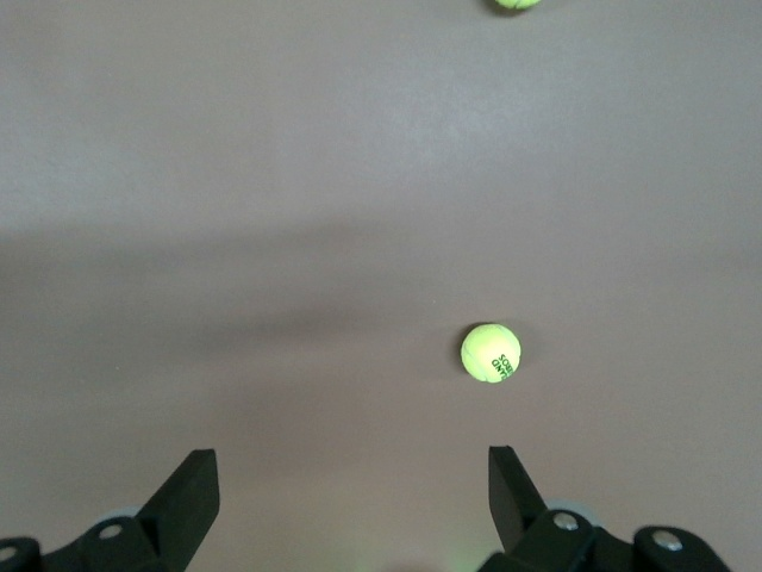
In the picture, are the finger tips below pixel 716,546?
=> Nope.
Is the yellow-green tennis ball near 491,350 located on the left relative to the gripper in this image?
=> nope
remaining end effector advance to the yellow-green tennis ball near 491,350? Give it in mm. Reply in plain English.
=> The gripper's remaining advance to be level with the yellow-green tennis ball near 491,350 is 353 mm.
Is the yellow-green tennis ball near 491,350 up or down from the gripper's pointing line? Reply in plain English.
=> For pointing at the yellow-green tennis ball near 491,350, the required vertical shift in the gripper's own frame is down.
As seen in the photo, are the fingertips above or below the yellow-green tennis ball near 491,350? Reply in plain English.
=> The fingertips appear below the yellow-green tennis ball near 491,350 in the photo.
